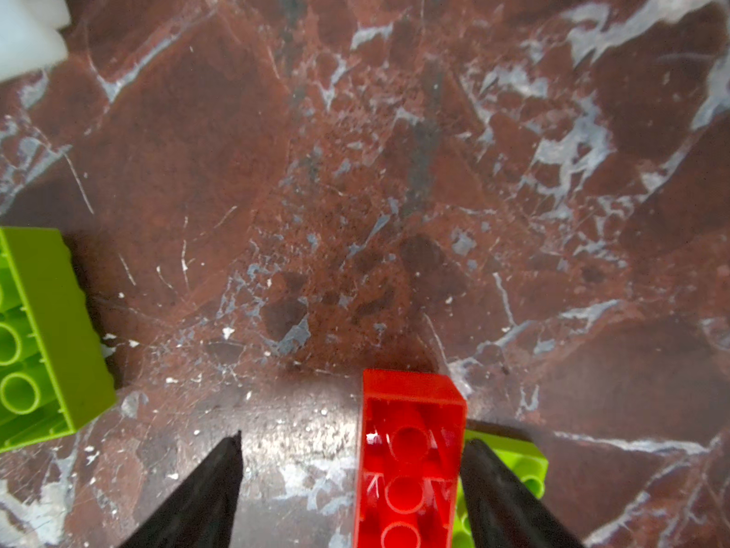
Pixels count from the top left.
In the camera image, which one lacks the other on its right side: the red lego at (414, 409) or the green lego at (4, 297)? The red lego
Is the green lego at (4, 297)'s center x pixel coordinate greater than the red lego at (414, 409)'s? No
